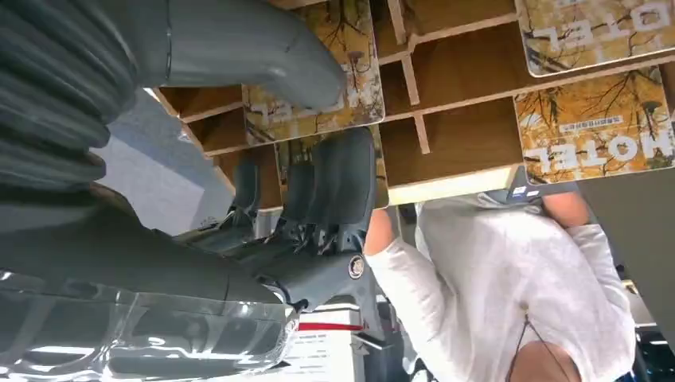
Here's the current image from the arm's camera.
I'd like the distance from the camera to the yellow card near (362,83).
12.3cm.
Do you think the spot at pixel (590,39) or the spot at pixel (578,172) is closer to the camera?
The spot at pixel (590,39).
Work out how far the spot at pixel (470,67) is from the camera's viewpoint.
14.1cm.
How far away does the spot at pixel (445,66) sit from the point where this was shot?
14.5cm.
